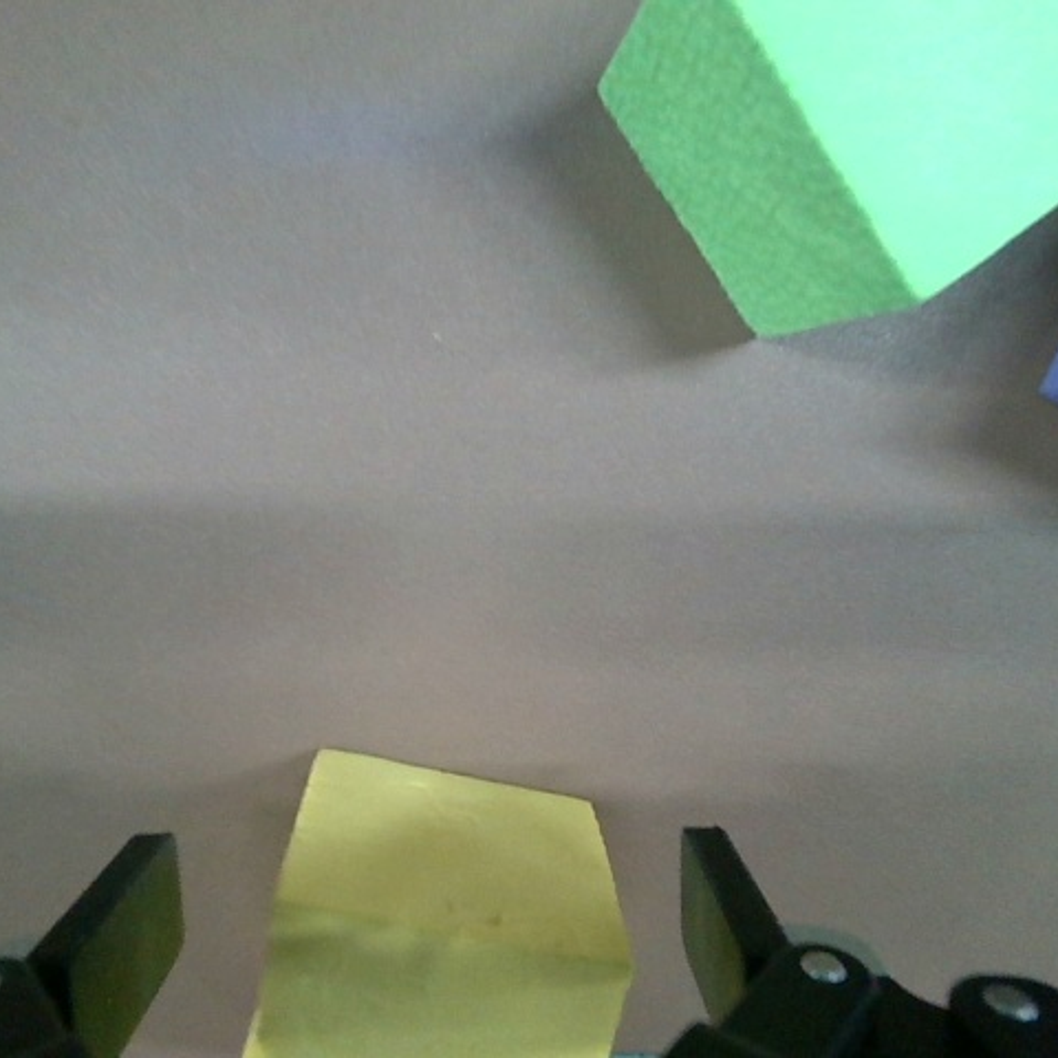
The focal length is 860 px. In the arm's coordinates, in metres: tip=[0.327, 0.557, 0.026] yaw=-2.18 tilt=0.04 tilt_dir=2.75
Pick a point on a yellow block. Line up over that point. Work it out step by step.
Yellow block: pixel (448, 924)
Going straight down, the gripper lands at: (433, 842)
Error right in the image ≈ 0.004 m
Error up in the image ≈ 0.000 m
Image right, in the arm's axes = (cos(yaw), sin(yaw)) = (cos(-2.18), sin(-2.18)) = (-0.572, -0.820)
Image up, in the arm's axes = (-sin(yaw), cos(yaw)) = (0.820, -0.572)
Move = error right * image right + error up * image up = 0.004 * (-0.572, -0.820) + 0.000 * (0.820, -0.572) = (-0.002, -0.003) m
Goal = tip + move = (0.327, 0.557) + (-0.002, -0.003) = (0.325, 0.554) m
Length of the move = sqrt((-0.002)^2 + (-0.003)^2) = 0.004 m
Lined up already (within 0.02 m)? 0.004 < 0.02, so yes
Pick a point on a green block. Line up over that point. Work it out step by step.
Green block: pixel (845, 153)
Going straight down, the gripper lands at: (433, 842)
Error right in the image ≈ 0.062 m
Error up in the image ≈ 0.118 m
Image right, in the arm's axes = (cos(yaw), sin(yaw)) = (cos(-2.18), sin(-2.18)) = (-0.572, -0.820)
Image up, in the arm's axes = (-sin(yaw), cos(yaw)) = (0.820, -0.572)
Move = error right * image right + error up * image up = 0.062 * (-0.572, -0.820) + 0.118 * (0.820, -0.572) = (0.061, -0.118) m
Goal = tip + move = (0.327, 0.557) + (0.061, -0.118) = (0.388, 0.439) m
Length of the move = sqrt(0.061^2 + (-0.118)^2) = 0.133 m
Lined up already (within 0.02 m)? 0.133 >= 0.02, so no
